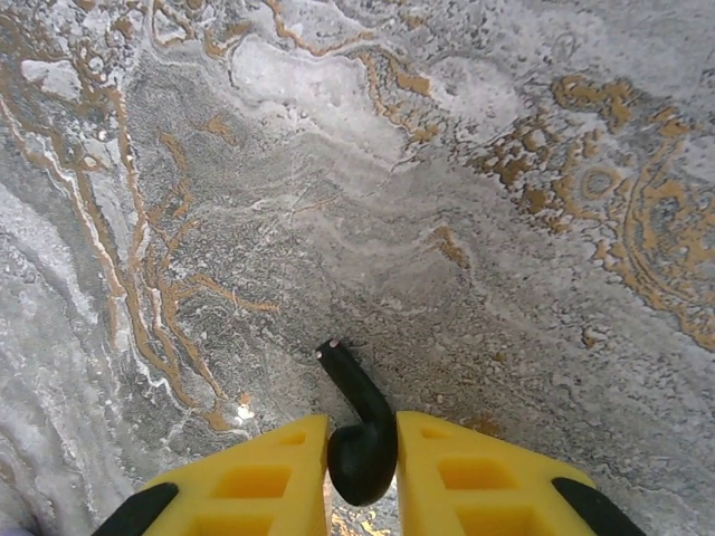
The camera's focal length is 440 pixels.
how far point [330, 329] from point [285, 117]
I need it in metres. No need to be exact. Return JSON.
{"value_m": 0.04}
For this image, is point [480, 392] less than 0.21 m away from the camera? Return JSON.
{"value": true}
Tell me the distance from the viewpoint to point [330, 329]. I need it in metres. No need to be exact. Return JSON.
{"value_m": 0.09}
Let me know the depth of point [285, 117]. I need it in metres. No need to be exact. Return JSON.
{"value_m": 0.09}
